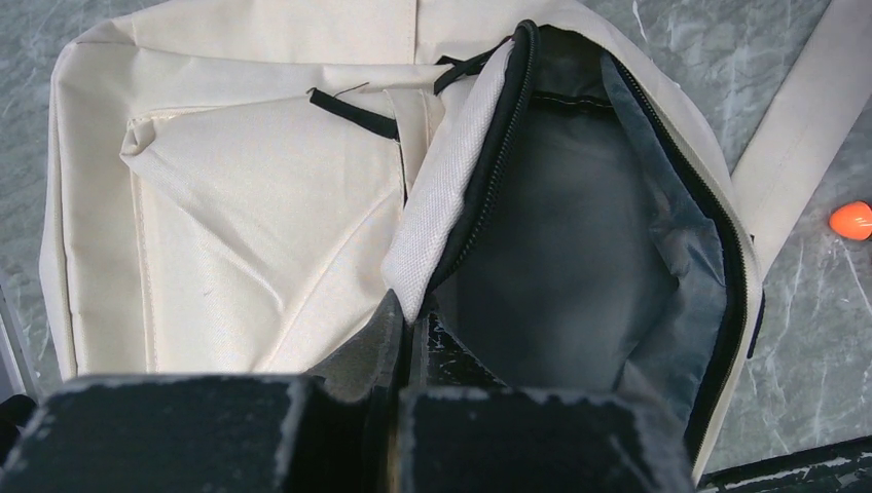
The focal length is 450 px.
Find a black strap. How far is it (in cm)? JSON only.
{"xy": [361, 117], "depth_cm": 27.1}
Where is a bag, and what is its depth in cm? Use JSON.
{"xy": [319, 154], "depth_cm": 27.4}
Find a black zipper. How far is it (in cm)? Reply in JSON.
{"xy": [725, 354], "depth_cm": 21.7}
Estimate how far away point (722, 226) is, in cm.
20.5
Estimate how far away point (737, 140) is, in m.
0.287
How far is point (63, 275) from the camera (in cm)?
28.3
